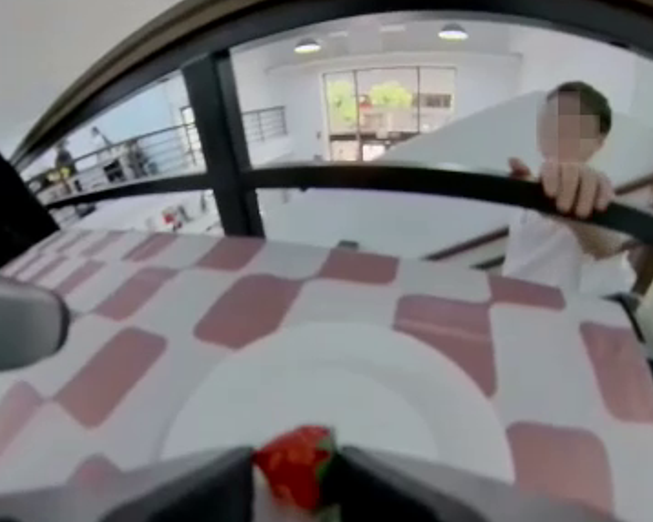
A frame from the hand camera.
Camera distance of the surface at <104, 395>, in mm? ~128 millimetres
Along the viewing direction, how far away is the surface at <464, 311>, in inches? ~7.0 inches
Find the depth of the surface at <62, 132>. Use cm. ~44.3 centimetres
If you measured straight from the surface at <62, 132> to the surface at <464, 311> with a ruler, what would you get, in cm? ~79.4 centimetres
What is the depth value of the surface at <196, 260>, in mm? ~270 millimetres
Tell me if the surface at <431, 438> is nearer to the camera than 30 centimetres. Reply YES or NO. YES
